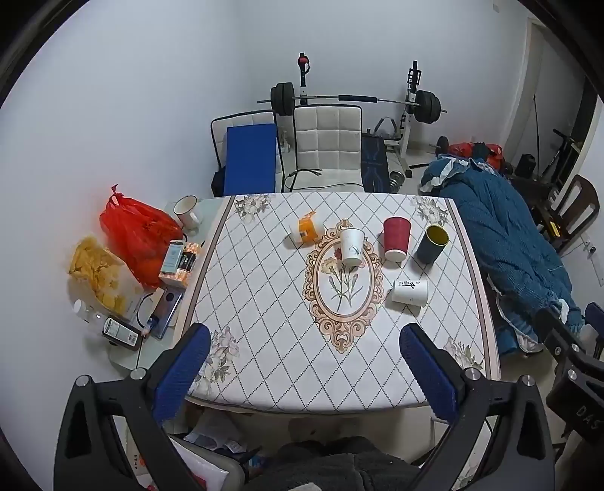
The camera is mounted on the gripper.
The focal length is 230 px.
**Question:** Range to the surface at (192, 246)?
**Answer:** 66.2 cm

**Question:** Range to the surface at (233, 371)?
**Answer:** 49.8 cm

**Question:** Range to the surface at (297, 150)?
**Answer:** 131.6 cm

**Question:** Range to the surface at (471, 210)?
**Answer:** 126.4 cm

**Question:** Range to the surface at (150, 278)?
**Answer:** 61.4 cm

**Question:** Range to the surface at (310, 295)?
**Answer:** 60.4 cm

